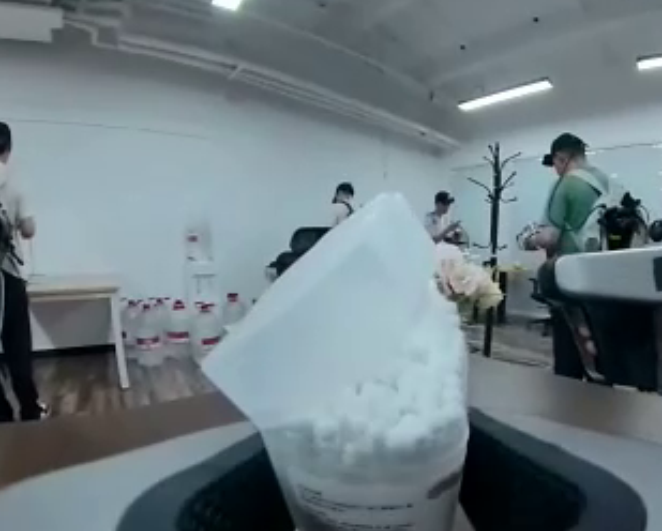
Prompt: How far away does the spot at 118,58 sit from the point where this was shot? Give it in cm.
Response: The spot at 118,58 appears at a camera distance of 247.3 cm.

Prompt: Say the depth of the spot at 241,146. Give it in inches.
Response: The range from the camera to the spot at 241,146 is 127.2 in.

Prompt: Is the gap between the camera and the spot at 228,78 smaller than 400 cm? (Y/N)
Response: Y

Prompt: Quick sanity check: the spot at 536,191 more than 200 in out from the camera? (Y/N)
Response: N

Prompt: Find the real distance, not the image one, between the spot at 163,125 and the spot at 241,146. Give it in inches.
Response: Measured in 3D, the distance from the spot at 163,125 to the spot at 241,146 is 31.0 in.

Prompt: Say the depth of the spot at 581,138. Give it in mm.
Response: From the lens, the spot at 581,138 is about 3336 mm away.

